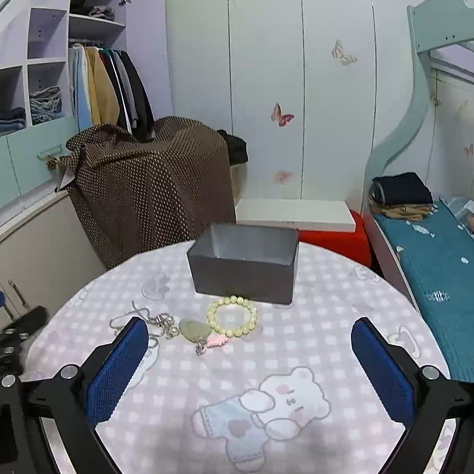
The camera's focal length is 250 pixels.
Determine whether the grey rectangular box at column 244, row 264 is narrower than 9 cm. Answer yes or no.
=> no
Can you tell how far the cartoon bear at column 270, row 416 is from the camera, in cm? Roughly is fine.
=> 21 cm
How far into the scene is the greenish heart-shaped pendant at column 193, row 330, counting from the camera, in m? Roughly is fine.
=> 0.30 m
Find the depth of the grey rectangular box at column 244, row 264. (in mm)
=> 315 mm
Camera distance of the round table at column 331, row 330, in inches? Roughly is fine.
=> 11 in
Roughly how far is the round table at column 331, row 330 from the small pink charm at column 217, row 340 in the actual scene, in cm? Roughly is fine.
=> 14 cm
